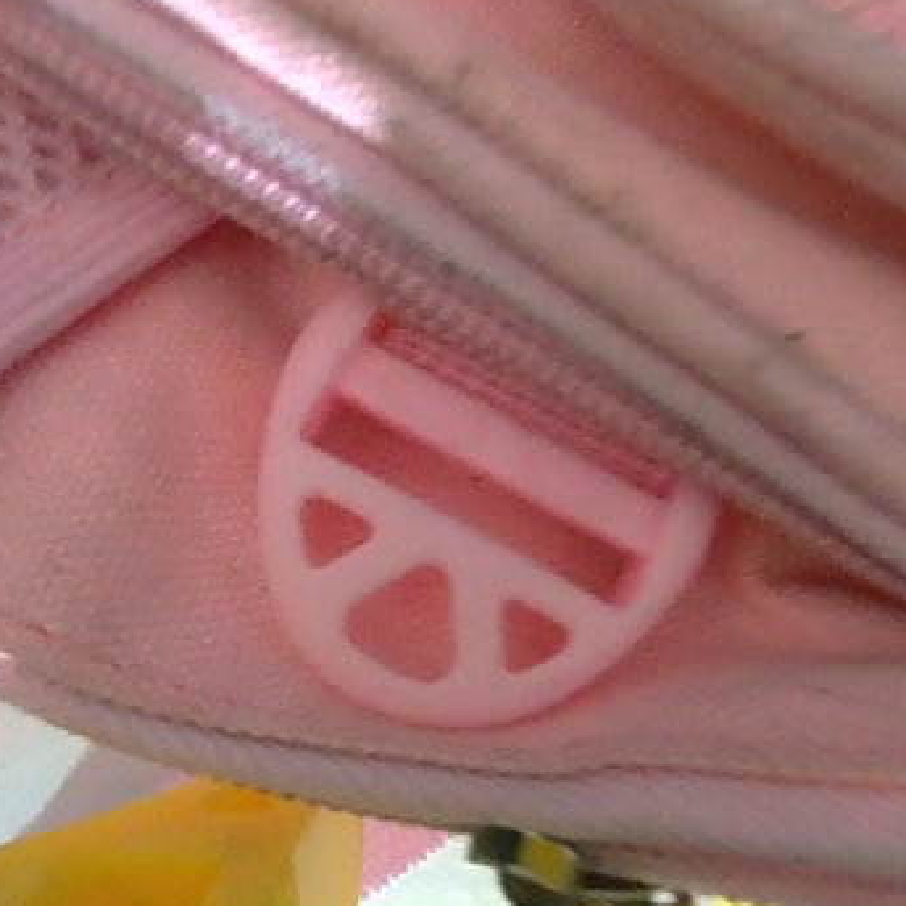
**Teleop here, how wide is the pink buckle at (341,367) so I can set the jaws? Don't use digits.**
Three centimetres.

**Distance of the pink buckle at (341,367) from the lens? Don't use digits.**
Seven centimetres.

